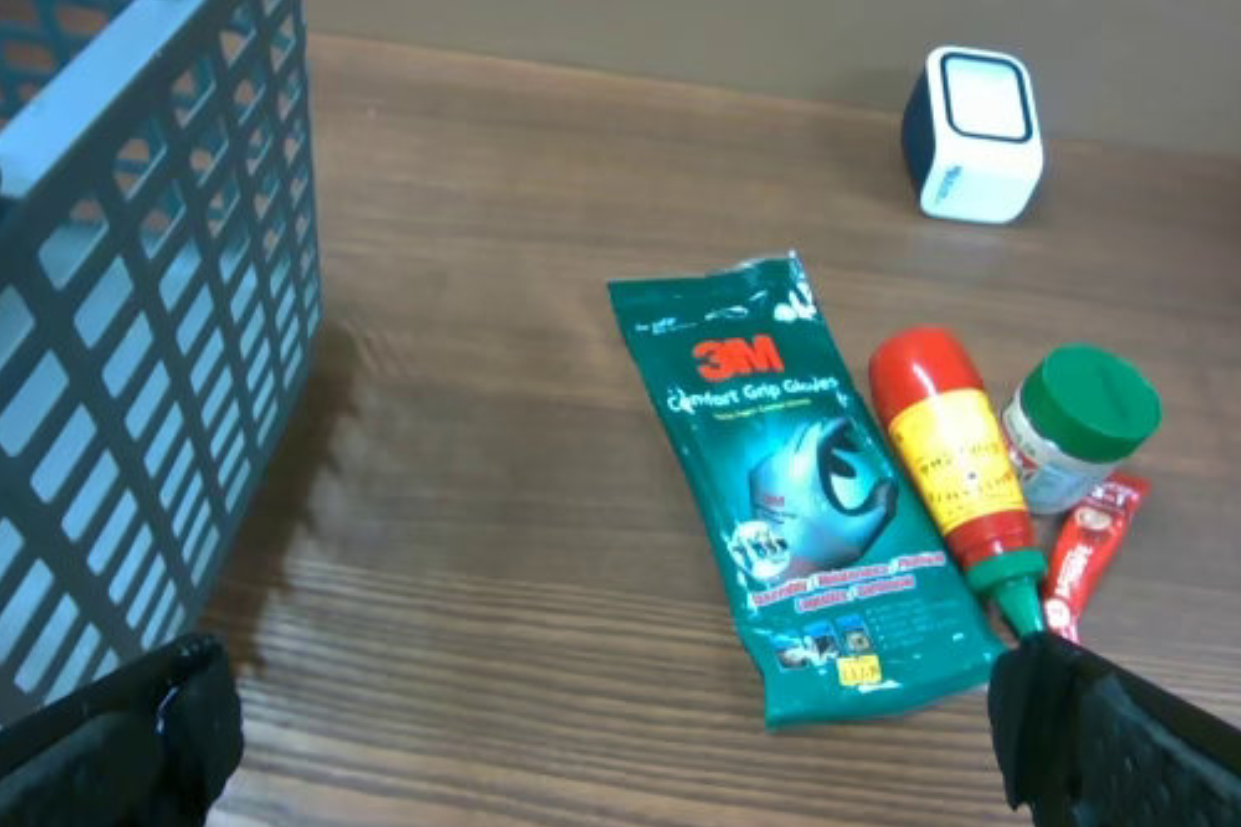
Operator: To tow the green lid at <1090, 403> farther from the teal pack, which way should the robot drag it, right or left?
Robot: right
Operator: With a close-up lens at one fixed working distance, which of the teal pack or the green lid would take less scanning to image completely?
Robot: the green lid
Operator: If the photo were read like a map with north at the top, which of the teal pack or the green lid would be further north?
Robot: the green lid
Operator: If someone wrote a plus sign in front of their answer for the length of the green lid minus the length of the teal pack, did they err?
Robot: yes
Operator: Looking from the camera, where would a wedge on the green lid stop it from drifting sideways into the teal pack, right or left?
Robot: left
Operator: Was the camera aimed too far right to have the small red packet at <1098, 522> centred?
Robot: no
